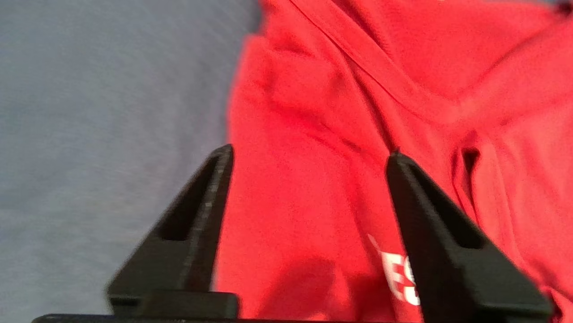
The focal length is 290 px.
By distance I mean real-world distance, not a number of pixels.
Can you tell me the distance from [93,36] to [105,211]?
98 millimetres

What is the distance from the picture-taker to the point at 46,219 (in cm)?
15.7

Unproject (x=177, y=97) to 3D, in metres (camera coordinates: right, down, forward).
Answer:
(-0.062, -0.039, 0.166)

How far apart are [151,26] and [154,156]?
0.074m

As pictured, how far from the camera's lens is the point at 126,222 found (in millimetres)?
162

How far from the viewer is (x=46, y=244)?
15.6cm

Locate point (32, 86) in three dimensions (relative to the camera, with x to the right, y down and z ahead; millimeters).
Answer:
(-139, -43, 158)

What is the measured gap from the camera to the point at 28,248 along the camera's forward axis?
0.155 m

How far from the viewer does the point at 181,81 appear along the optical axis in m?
0.166

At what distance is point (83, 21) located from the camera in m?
0.160

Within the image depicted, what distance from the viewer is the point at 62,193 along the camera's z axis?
0.158 meters

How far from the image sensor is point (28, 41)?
158 mm

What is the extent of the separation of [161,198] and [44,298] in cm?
7.9

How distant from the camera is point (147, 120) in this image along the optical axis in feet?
0.537

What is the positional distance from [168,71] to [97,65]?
3.8 centimetres

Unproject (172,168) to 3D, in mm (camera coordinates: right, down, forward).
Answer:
(-65, 2, 165)

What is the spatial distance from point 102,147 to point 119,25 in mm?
69

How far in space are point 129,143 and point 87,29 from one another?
67mm
